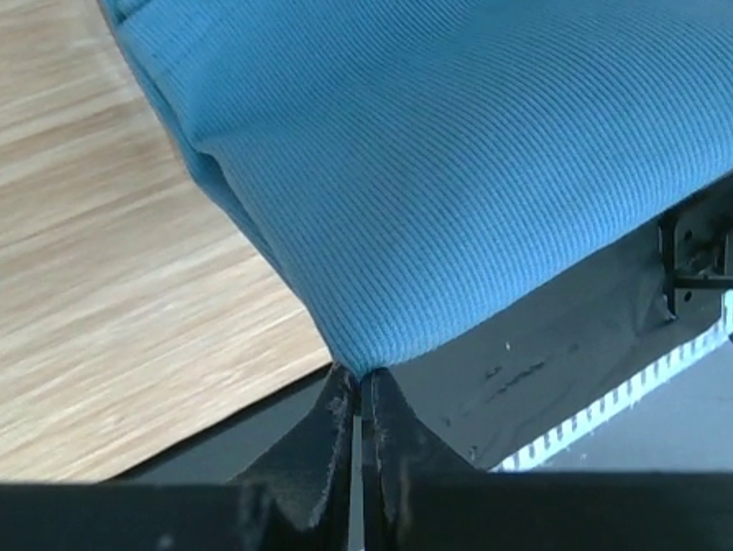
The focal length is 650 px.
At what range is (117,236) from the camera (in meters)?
0.222

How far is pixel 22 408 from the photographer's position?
0.742 ft

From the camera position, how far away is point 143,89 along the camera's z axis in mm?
198

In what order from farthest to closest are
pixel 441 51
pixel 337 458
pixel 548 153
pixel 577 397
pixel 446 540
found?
pixel 577 397
pixel 441 51
pixel 548 153
pixel 337 458
pixel 446 540

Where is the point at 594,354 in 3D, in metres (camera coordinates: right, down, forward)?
(0.128, 0.044, 0.358)

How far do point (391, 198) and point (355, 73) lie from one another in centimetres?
5.0

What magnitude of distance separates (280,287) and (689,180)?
0.155 metres

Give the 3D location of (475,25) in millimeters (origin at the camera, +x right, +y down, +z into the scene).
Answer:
(30, -67, 176)

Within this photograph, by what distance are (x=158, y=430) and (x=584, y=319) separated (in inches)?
8.76

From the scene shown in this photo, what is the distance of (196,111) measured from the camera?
187mm

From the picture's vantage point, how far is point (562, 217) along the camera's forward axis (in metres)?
0.147

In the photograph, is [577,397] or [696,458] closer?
[577,397]

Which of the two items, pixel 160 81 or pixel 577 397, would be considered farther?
pixel 577 397

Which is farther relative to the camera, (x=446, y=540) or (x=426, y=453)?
(x=426, y=453)

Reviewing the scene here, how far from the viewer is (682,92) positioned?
0.497 feet

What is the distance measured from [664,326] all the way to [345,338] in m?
0.306

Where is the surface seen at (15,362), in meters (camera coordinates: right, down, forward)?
(-0.120, 0.030, 0.220)

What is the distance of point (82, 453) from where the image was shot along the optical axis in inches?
9.52

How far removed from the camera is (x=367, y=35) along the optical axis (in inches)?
7.22

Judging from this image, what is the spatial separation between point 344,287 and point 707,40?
107 mm

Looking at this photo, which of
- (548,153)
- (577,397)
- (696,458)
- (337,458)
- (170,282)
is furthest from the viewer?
(696,458)

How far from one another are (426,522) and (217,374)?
0.767 ft

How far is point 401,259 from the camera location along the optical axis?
0.459ft
